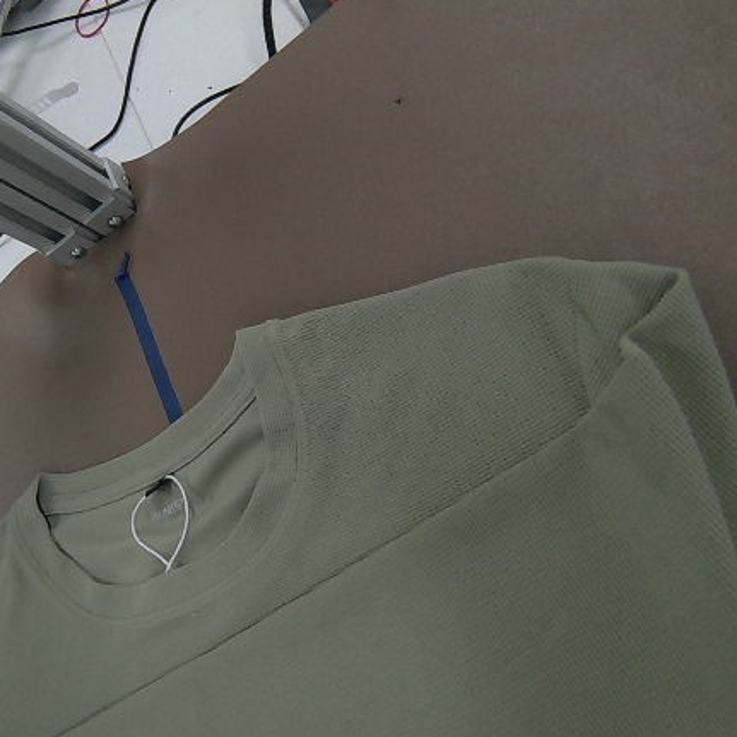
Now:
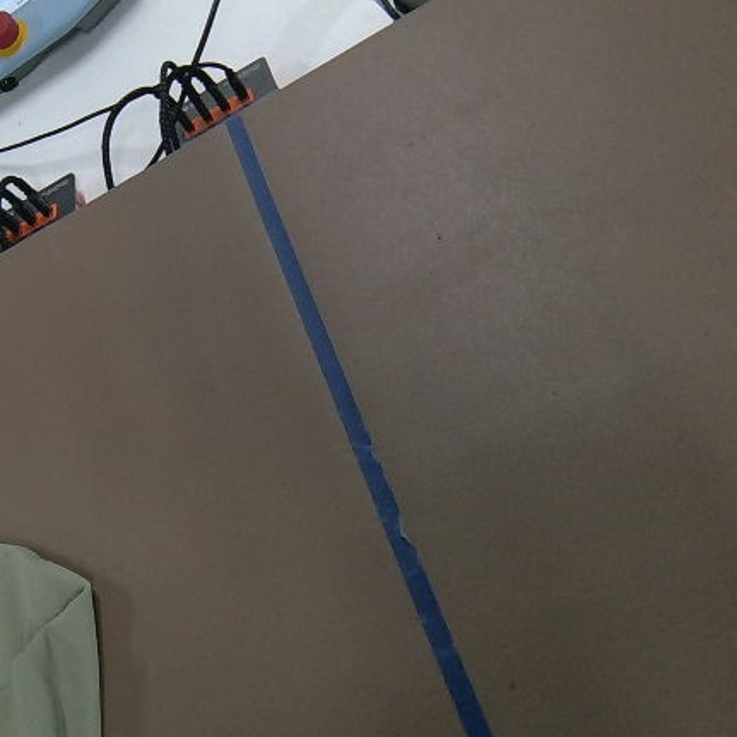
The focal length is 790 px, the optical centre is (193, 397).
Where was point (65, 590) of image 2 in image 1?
[646, 287]
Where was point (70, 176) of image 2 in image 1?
out of view
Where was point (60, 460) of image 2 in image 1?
[568, 147]
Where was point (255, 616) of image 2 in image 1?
out of view
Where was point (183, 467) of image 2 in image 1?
out of view
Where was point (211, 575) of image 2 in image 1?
out of view
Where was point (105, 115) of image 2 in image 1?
out of view
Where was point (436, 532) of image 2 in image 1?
out of view
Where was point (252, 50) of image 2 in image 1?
out of view
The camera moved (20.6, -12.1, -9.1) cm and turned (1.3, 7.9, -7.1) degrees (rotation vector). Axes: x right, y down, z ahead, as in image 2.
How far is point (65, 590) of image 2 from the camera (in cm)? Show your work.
Same point in image 1: (646, 287)
Lens distortion: small
With the camera's turn undone = (646, 287) rotated by (-1.3, -7.9, 7.1) degrees = (519, 358)
Parallax in x = 519 - 65 = 454 px
Pixels from centre = 519 - 193 = 326 px
Depth = (focal length × move right - pixels from centre × move ahead) / parallax = (790 × 20.6 - 326 × (-9.1)) / 454 = (16274 - (-2966.6)) / 454 = 19240.6 / 454 = 42.4 cm
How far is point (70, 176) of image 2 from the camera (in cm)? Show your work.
Same point in image 1: out of view, so can't triangulate
Depth ≈ 64.1 cm
